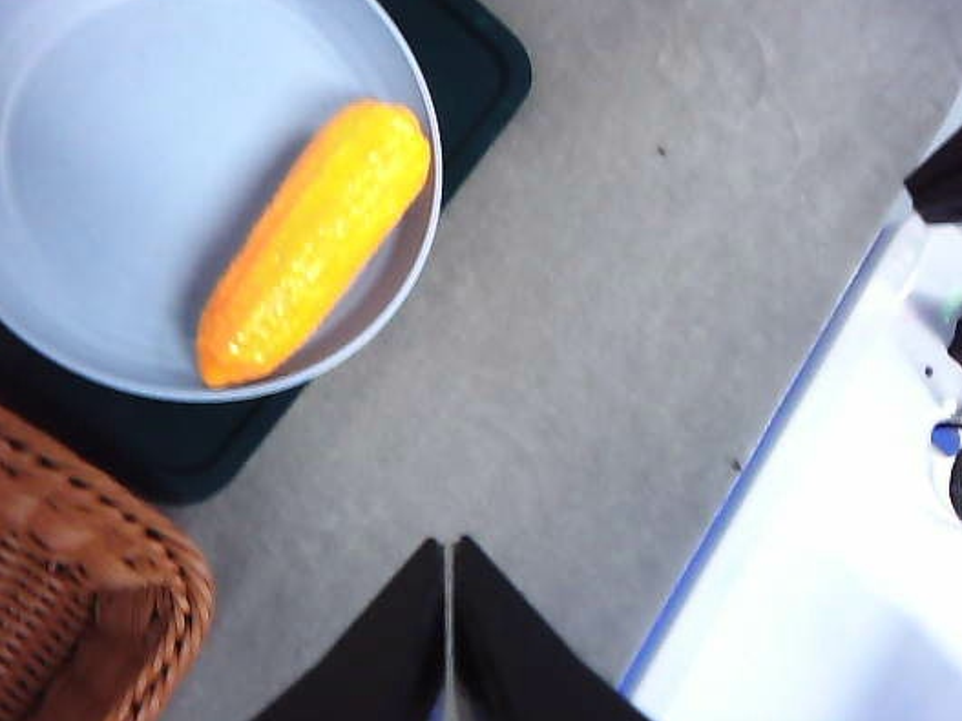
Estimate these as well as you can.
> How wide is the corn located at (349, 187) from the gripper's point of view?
4.5 cm.
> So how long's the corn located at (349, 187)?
14.0 cm.
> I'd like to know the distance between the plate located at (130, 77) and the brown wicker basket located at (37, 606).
22.0 cm.
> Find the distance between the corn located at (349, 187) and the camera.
33.1 cm.
